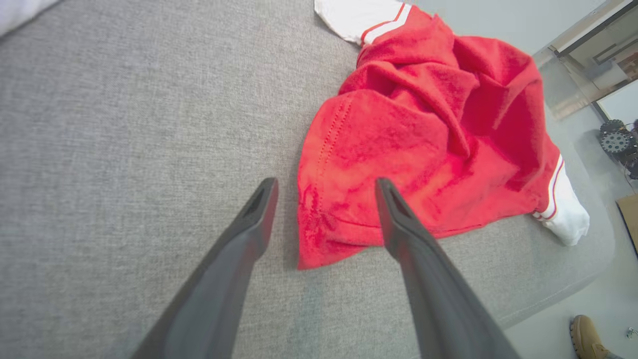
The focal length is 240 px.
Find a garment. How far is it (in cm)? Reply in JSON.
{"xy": [423, 134], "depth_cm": 17.1}
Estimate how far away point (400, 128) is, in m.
0.158
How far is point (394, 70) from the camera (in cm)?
16.8
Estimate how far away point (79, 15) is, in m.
0.128
